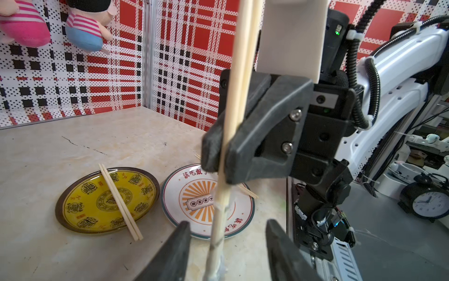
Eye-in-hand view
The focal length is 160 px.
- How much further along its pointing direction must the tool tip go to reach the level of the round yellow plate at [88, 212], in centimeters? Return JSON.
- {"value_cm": 12.0}
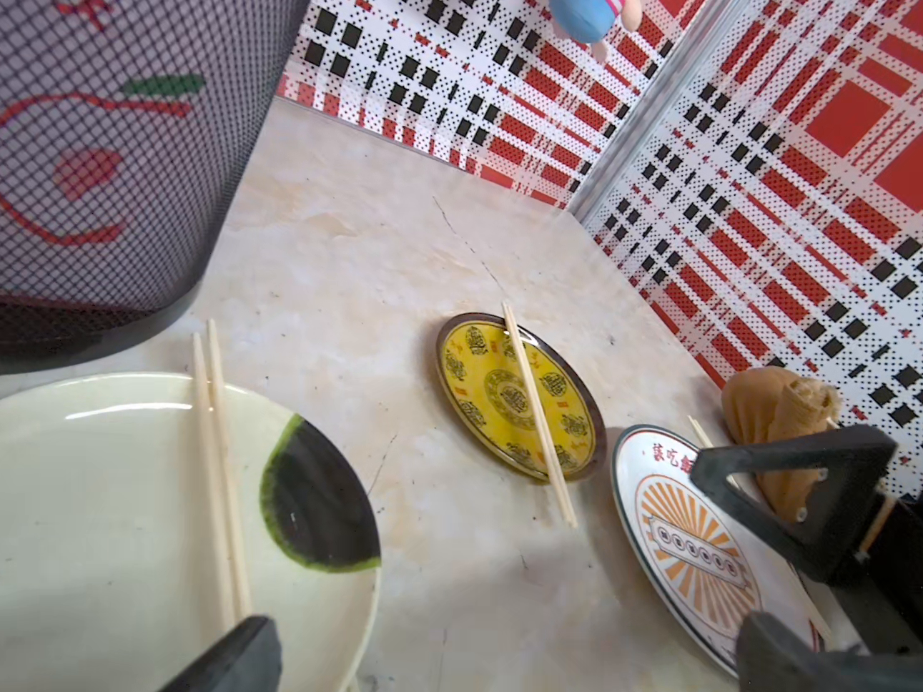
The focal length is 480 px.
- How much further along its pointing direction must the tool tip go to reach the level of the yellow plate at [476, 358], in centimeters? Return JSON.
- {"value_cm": 27.3}
